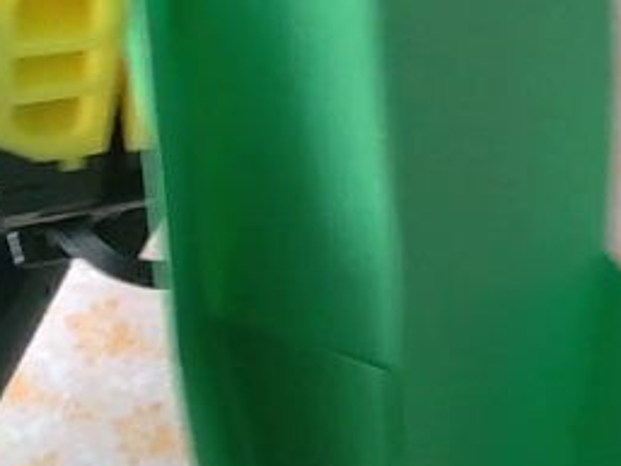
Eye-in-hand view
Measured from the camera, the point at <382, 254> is 91mm away.
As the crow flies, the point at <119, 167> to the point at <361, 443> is 89mm.
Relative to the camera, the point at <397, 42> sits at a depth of 91mm.
